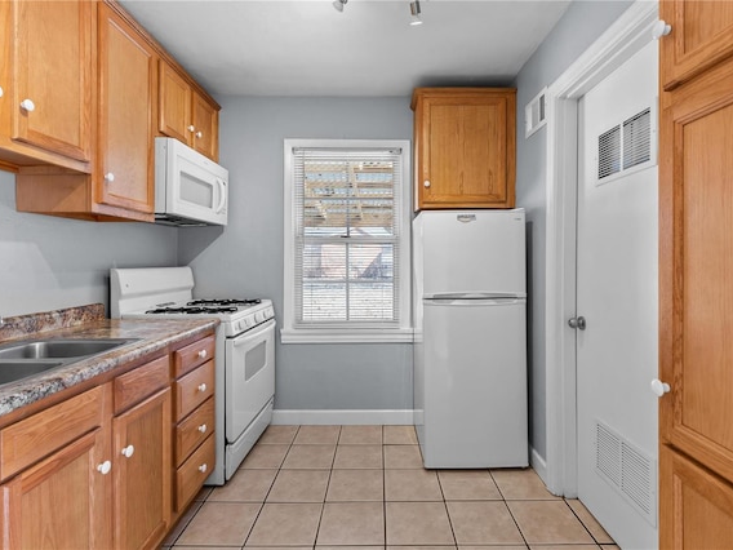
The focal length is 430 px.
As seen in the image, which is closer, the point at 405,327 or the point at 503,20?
the point at 503,20

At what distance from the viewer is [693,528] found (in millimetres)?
952

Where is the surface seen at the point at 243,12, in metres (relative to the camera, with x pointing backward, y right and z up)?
(-2.20, -0.63, 1.35)

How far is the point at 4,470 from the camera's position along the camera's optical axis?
40.4 inches

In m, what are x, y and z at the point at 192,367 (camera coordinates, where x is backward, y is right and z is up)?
(-2.12, -0.85, -0.45)

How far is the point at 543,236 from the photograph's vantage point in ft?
7.89

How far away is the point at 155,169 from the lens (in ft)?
7.73

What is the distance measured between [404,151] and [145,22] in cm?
181

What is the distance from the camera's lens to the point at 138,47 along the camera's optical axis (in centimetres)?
216

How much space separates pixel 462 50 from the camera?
2573 mm

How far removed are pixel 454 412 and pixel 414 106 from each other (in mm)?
2145

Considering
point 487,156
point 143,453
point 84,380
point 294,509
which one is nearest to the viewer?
point 84,380

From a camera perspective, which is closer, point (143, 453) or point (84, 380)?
point (84, 380)

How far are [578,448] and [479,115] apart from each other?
6.98 feet

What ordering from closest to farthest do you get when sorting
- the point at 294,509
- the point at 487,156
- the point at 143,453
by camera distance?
the point at 143,453
the point at 294,509
the point at 487,156

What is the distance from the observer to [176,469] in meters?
1.94

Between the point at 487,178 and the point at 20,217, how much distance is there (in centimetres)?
257

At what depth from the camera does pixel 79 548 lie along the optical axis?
1.30 m

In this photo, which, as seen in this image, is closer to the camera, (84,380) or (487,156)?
(84,380)

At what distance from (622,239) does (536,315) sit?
83 centimetres

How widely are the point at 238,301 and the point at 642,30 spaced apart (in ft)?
8.96

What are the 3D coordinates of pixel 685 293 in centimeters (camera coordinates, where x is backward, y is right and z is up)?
(-96, 73, -4)

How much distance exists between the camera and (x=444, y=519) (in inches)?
81.9
